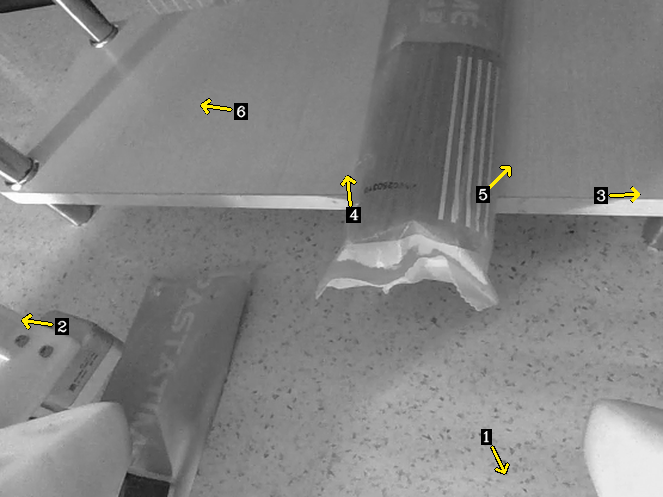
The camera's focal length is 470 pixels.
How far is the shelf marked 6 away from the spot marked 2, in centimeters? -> 20
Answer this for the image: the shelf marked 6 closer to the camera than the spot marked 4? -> nope
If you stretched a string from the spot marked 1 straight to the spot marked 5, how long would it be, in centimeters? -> 16
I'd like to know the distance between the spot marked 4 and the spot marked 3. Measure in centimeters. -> 15
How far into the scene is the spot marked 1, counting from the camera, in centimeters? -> 24
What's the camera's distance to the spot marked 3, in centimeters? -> 22
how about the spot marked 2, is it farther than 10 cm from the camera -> yep
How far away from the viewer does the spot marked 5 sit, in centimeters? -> 25
